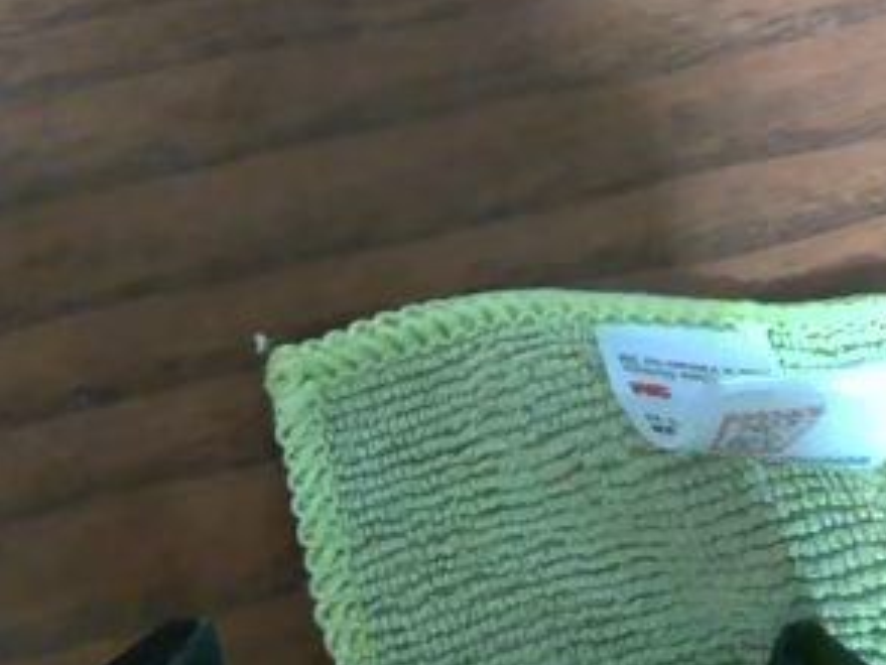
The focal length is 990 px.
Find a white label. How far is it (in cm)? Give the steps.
Position in the image: (709, 397)
Edge pixels: (760, 455), (770, 353)
Apparent size = √((770 - 760)² + (455 - 353)²) = 102 px
Actual size ≈ 1.1 cm
Distance from the camera = focal length · actual size / apparent size = 990 · 1.1 / 102 = 10.7 cm
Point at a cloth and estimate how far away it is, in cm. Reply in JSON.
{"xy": [570, 569], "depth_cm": 10.2}
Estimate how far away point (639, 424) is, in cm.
10.6
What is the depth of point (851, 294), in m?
0.119
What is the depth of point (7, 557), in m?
0.102
